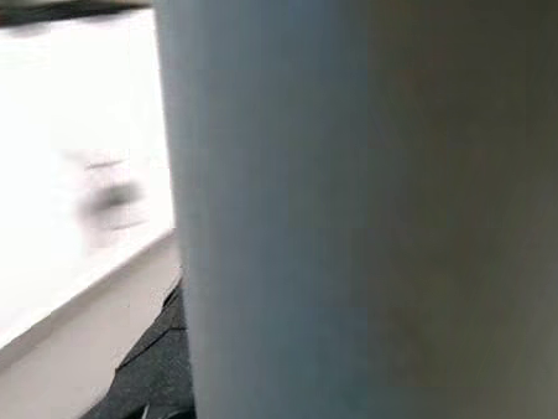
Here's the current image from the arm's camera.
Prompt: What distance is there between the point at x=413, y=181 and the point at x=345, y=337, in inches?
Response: 0.6

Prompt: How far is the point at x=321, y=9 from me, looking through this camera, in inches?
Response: 1.4

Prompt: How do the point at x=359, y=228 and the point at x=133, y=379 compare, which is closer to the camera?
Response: point at x=359, y=228

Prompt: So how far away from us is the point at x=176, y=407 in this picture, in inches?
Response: 2.4

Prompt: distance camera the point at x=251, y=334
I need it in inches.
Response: 2.0

